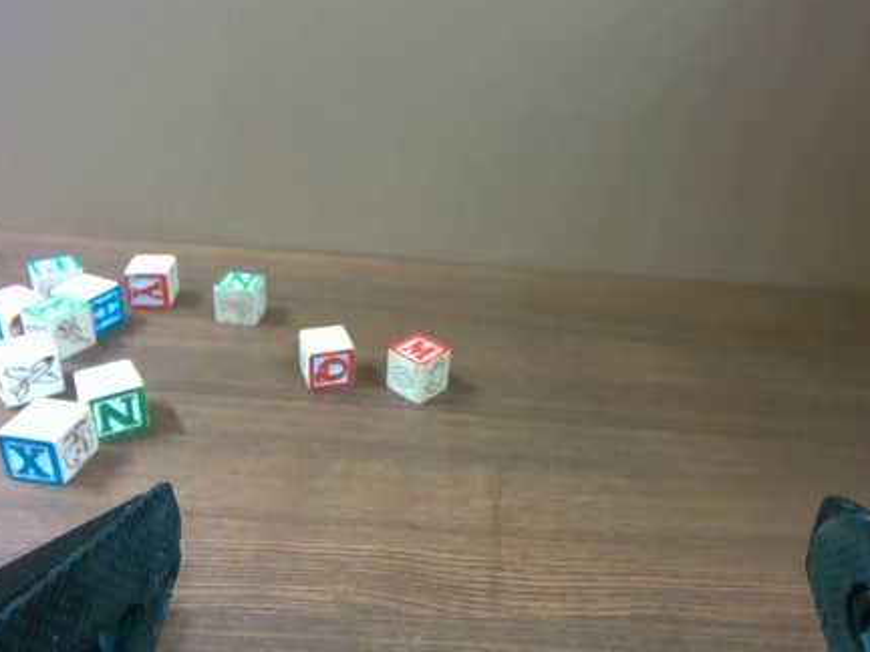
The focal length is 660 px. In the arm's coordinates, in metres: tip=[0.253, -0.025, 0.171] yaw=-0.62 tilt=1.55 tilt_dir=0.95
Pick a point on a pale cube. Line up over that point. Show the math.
Pale cube: at (47, 437)
Where the gripper would land: below the picture
Offset right in the picture ≈ -0.203 m
Offset up in the picture ≈ 0.182 m
Picture right, in the arm's axes = (cos(yaw), sin(yaw)) = (cos(-0.62), sin(-0.62)) = (0.814, -0.581)
Picture up, in the arm's axes = (-sin(yaw), cos(yaw)) = (0.581, 0.814)
Move = offset right × picture right + offset up × picture up = -0.203 × (0.814, -0.581) + 0.182 × (0.581, 0.814) = (-0.060, 0.266) m
Target = tip + move = (0.253, -0.025) + (-0.060, 0.266) = (0.193, 0.241) m
Length of the move = √((-0.060)² + 0.266²) = 0.273 m
Lined up before moving (within 0.02 m)? 0.273 ≥ 0.02, so no
